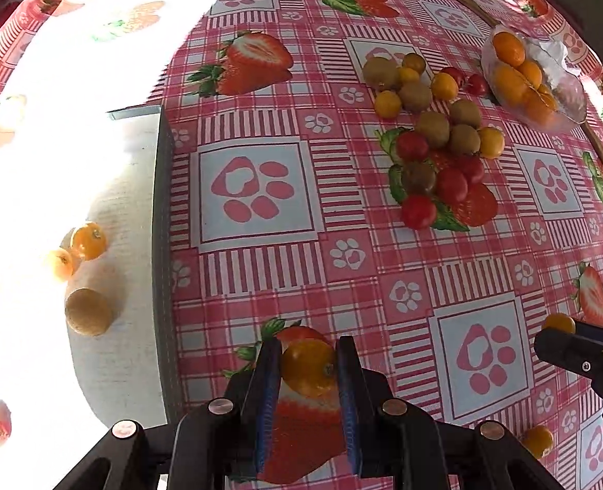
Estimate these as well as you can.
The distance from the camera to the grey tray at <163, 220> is 154 mm.
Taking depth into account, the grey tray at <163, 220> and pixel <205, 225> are 26 mm apart.
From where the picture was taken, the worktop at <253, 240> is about 172 mm away.
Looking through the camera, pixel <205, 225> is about 174 mm away.
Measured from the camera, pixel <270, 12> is 251 mm away.
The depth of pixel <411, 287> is 172 mm.
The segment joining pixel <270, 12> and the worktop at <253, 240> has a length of 239 mm.
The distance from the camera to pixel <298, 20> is 250 mm.
